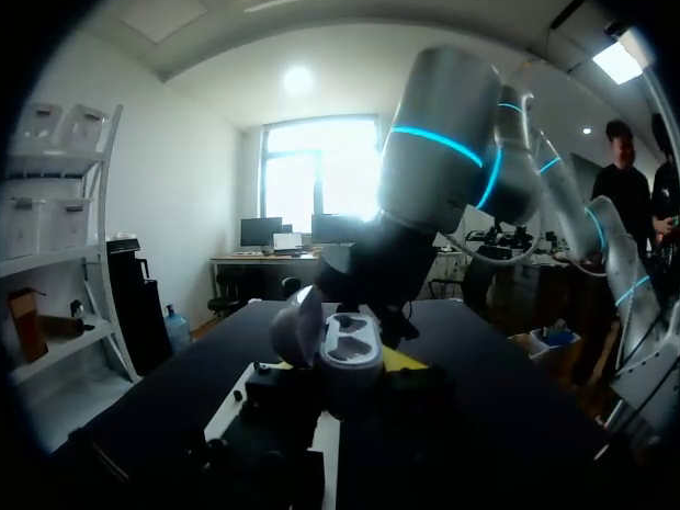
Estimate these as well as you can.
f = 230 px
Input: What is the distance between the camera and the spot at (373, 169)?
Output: It's roughly 2844 mm from the lens.
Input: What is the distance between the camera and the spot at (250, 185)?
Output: It's roughly 2996 mm from the lens.
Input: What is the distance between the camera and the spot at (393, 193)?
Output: It's roughly 189 mm from the lens.
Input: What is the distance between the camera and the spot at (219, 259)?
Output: It's roughly 2250 mm from the lens.
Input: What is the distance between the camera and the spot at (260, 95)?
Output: It's roughly 2073 mm from the lens.
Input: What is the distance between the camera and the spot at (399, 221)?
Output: It's roughly 200 mm from the lens.
